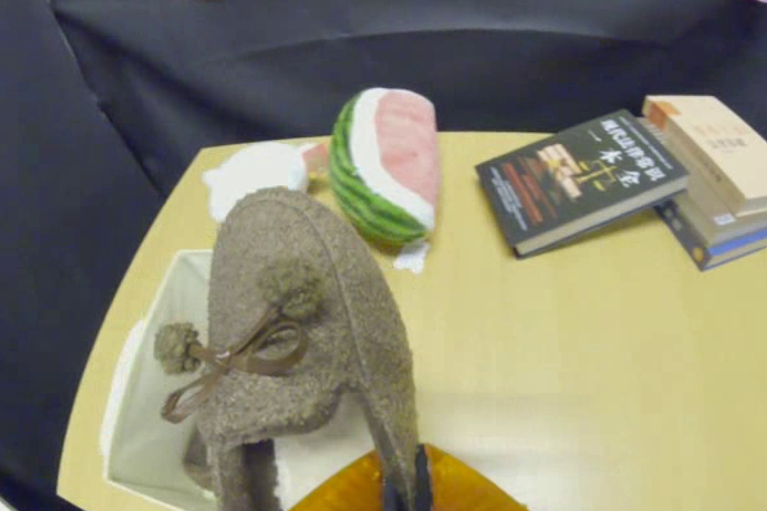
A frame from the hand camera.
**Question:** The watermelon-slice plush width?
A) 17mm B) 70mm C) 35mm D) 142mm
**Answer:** D

